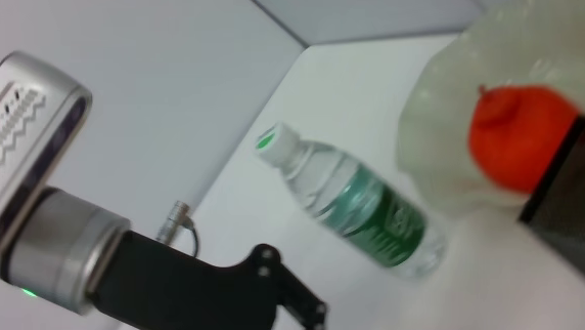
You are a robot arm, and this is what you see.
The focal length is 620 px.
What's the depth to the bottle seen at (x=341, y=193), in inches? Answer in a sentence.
The bottle seen at (x=341, y=193) is at a depth of 18.3 in.
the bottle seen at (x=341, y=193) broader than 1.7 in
yes
